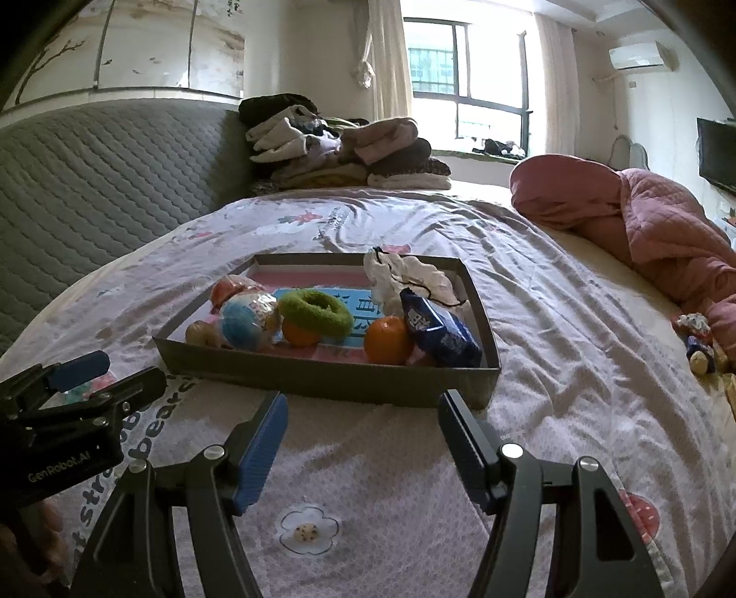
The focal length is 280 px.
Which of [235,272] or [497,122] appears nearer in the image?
[235,272]

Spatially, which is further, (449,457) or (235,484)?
(449,457)

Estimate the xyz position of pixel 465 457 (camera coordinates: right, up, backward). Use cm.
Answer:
(3.3, -4.4, -8.1)

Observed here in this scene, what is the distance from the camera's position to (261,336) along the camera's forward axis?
0.223 meters

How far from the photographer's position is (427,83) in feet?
7.981

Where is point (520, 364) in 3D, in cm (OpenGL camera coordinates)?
(13.7, -3.7, -22.0)

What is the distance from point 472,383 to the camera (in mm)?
179

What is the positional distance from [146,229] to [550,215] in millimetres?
1258

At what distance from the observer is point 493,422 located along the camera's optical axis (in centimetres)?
17.3

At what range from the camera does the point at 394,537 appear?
115 mm

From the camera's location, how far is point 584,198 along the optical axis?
0.564 m

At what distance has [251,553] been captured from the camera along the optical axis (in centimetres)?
10.4

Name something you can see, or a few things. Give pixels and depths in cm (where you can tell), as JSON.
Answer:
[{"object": "dark blue snack packet", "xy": [440, 334], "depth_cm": 18.0}, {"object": "crumpled white cloth", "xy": [404, 276], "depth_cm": 26.8}, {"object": "green ring", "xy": [317, 312]}, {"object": "pink quilt", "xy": [657, 220]}]

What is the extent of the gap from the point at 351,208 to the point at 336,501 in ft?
2.319

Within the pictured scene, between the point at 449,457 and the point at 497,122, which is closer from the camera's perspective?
the point at 449,457

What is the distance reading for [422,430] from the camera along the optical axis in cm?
17.5

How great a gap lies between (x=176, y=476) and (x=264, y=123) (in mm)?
1593
